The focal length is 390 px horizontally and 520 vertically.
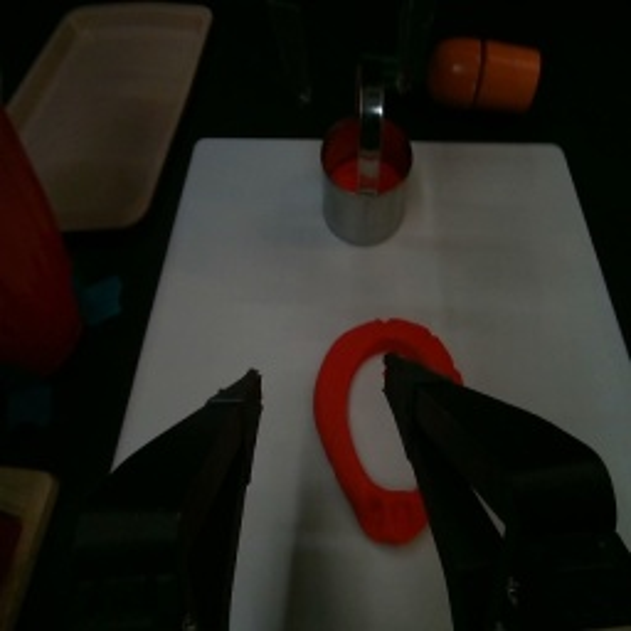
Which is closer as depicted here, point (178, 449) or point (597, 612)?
point (597, 612)

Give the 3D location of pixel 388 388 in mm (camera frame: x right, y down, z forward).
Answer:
(26, 19, 144)

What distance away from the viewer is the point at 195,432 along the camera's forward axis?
0.317 feet

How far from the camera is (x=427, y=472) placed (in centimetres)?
11.7

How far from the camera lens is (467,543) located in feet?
0.341

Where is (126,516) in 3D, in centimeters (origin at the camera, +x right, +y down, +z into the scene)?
(-3.5, 2.7, 7.0)

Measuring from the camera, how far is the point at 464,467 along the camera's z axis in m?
0.089

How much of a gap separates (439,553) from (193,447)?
2.77 inches

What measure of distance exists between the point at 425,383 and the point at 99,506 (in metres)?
0.086

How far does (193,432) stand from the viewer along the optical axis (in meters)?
0.097

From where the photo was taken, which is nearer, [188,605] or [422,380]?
[188,605]

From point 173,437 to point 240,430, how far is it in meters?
0.024

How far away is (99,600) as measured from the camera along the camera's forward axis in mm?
67

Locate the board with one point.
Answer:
[491,297]

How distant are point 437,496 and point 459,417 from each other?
1.10 inches

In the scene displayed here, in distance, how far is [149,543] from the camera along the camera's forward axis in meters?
0.069

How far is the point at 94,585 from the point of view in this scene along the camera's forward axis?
0.224 feet
